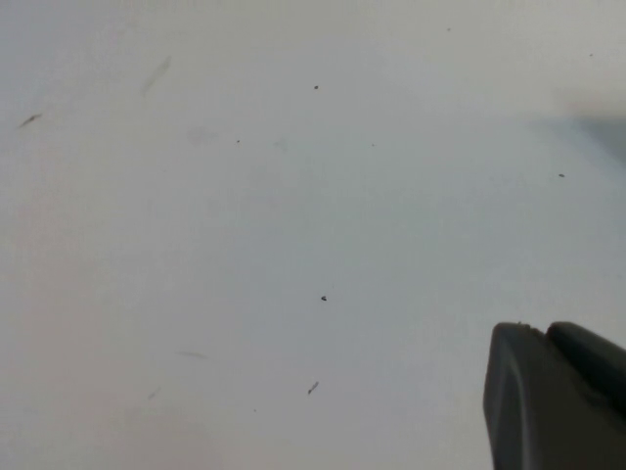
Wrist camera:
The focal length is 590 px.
1. I'm wondering how far pixel 437,394 is from pixel 101,24. Measure in centimetres.
49.1 centimetres
2. Calculate the distance from pixel 437,187 to pixel 500,245. Measure in centimetres.
6.0 centimetres
3. What's farther from the viewpoint: pixel 545,171 or pixel 604,260?
Pixel 545,171
4. Tell me how far into the scene pixel 437,394 sits, measured from the camera. Measure in centimetres.
27.5 centimetres
